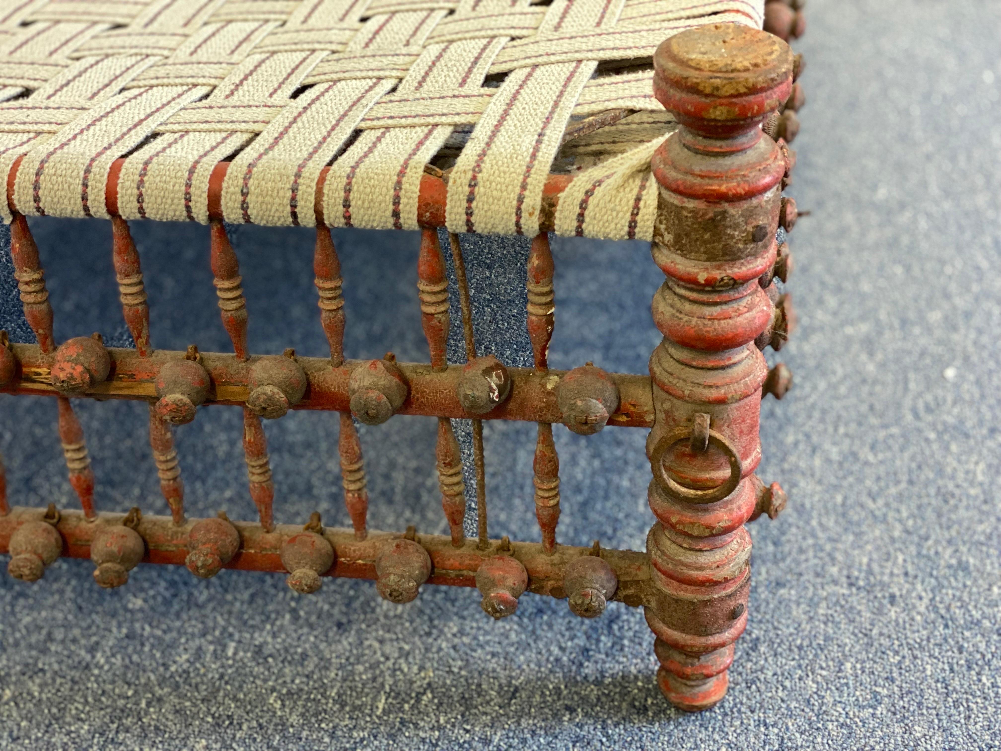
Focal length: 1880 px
From the image, the width of the metal ring is estimated at 4.8 cm.
In real life, the turned wooden spindle at column 711, row 345 is about 34.3 cm long.
From the viewpoint of this photo, the turned wooden spindle at column 711, row 345 is 93.4 cm away.
